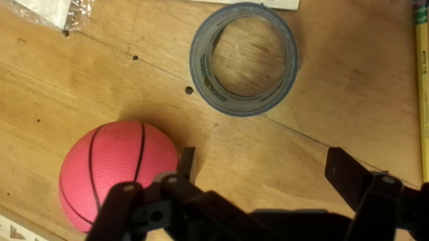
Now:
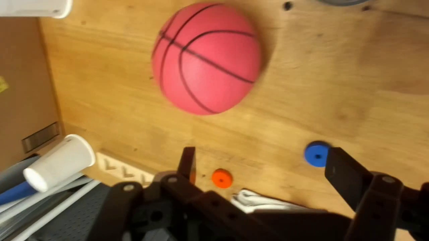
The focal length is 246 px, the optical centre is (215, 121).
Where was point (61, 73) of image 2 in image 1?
out of view
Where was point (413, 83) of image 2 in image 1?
[290, 185]
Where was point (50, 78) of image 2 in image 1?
out of view
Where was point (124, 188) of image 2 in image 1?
on the gripper
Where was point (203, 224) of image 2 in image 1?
on the gripper
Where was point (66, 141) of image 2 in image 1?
out of view
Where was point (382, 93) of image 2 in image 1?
[266, 189]
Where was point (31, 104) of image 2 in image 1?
out of view
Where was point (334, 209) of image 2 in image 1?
out of view
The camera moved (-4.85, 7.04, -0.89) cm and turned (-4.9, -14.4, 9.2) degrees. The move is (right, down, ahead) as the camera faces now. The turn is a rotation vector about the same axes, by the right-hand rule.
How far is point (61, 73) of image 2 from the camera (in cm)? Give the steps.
In image 1: out of view, so can't triangulate
Depth by eye: about 48.1 cm
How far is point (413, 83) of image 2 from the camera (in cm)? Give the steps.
In image 1: (290, 185)
Lens distortion: small
Without the rotation = (290, 185) rotated by (4.9, 14.4, -9.2) degrees = (372, 150)
Parallax in y = 150 - 83 = 67 px
Pixels from centre = 150 - 121 = 29 px
Depth = (focal length * move down - pixels from centre * move ahead) / parallax = (246 * 7.04 - 29 * (-0.89)) / 67 = (1731.84 - (-25.81)) / 67 = 1757.65 / 67 = 26.2 cm
